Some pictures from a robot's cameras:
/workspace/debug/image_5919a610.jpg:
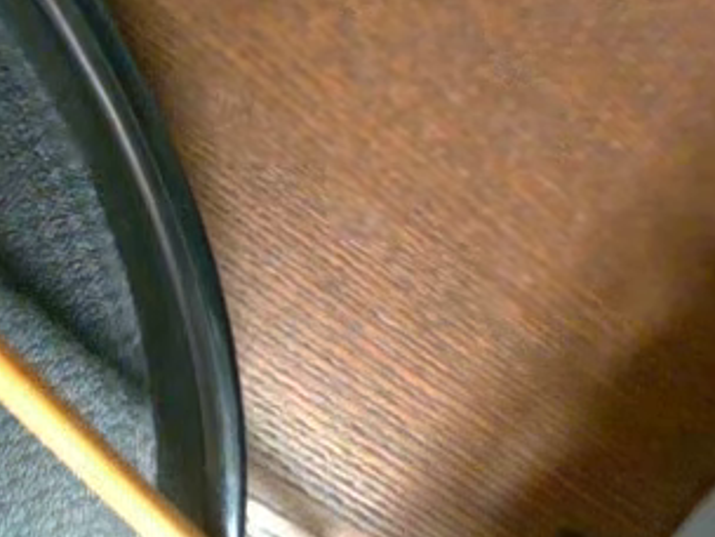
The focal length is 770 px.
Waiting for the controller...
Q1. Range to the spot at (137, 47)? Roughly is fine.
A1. 0.14 m

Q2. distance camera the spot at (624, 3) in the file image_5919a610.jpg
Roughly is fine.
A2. 0.17 m

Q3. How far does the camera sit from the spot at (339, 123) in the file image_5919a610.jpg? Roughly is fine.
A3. 0.16 m

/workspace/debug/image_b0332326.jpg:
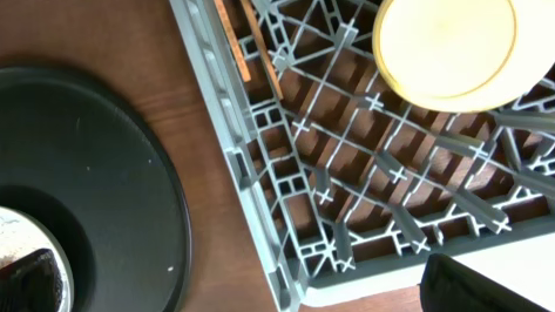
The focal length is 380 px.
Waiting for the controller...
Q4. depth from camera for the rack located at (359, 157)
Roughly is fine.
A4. 0.37 m

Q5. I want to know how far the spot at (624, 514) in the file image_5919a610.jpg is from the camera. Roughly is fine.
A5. 0.21 m

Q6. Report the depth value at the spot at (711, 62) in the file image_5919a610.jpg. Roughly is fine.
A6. 0.18 m

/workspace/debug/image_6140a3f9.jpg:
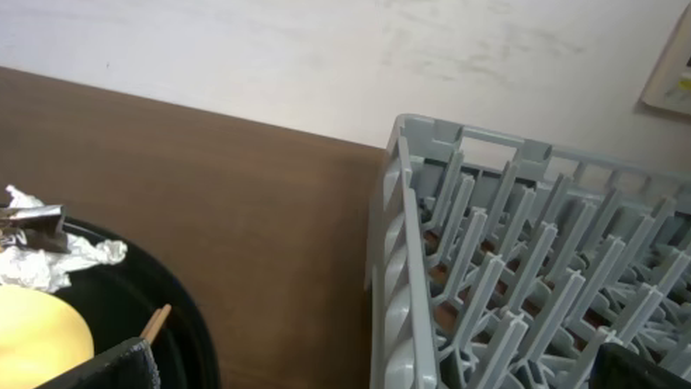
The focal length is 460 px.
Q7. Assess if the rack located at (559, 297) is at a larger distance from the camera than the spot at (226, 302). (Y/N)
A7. N

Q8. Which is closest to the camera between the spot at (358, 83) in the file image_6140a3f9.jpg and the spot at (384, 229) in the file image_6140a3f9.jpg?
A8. the spot at (384, 229) in the file image_6140a3f9.jpg

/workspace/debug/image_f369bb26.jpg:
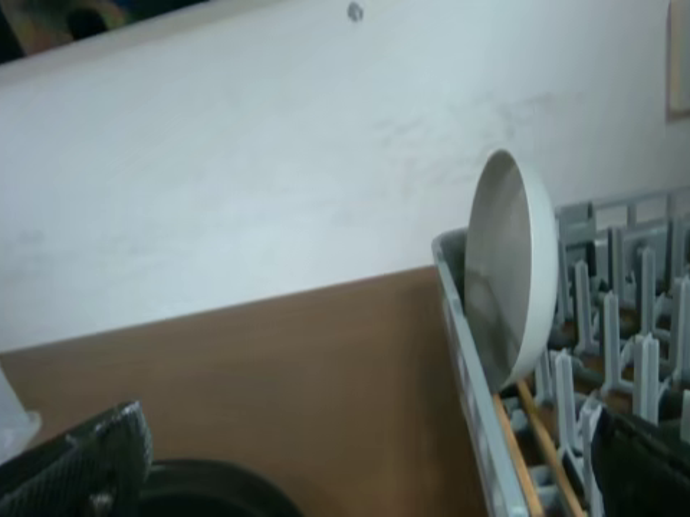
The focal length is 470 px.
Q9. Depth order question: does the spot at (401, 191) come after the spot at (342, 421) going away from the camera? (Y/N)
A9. Y

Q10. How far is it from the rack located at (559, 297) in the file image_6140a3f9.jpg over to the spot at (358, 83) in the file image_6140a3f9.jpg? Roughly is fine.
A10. 0.39 m

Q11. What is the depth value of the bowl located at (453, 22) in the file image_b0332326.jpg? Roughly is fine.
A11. 0.25 m

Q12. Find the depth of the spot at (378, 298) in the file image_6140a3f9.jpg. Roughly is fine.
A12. 0.29 m

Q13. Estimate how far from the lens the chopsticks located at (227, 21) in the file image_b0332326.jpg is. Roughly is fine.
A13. 0.33 m

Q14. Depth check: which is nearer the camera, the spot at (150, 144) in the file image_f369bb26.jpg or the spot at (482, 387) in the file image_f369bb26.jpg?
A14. the spot at (482, 387) in the file image_f369bb26.jpg

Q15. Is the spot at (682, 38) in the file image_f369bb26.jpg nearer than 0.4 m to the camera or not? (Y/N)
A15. N

